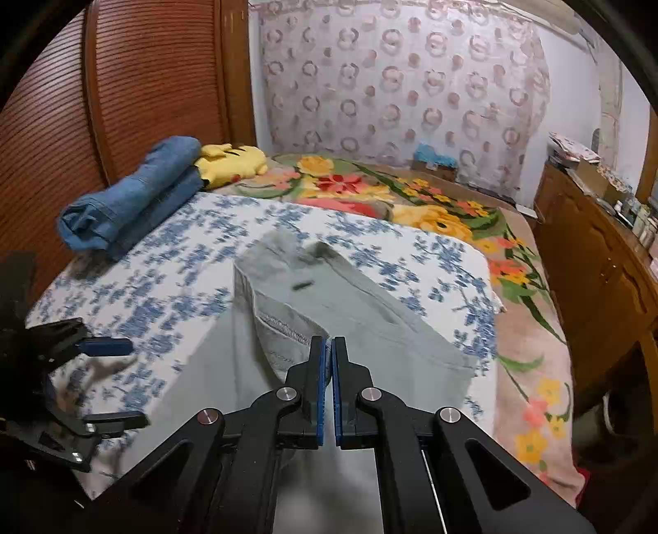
Estimate the distance from the camera to pixel (434, 120). 5.1 feet.
Distance, pixel (528, 189) to pixel (148, 122)? 8.2 feet.
is pixel (541, 247) closer than 7 feet to the camera
(yes/no) Yes.
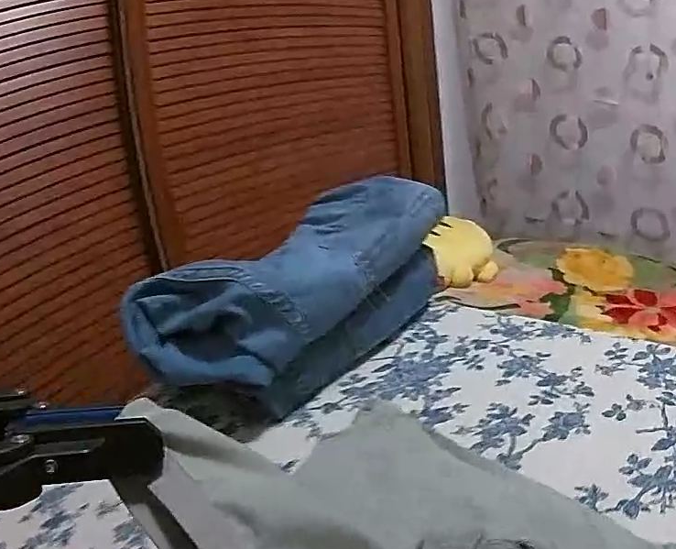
Estimate the distance from the camera to pixel (583, 423). 1.2 feet.
Distance, pixel (247, 206) to pixel (354, 178)? 1.1 feet.
is pixel (358, 263) closer than 0.6 feet to the camera
(yes/no) No.
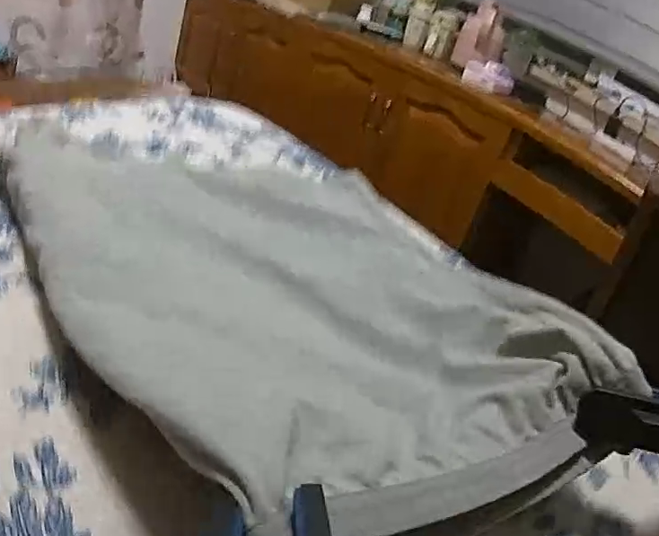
Estimate the distance from the camera to pixel (645, 320). 2.5 feet.
Distance, pixel (13, 348) to pixel (496, 198)? 4.4 feet.
is pixel (51, 369) closer than 1 foot to the camera
(yes/no) Yes.
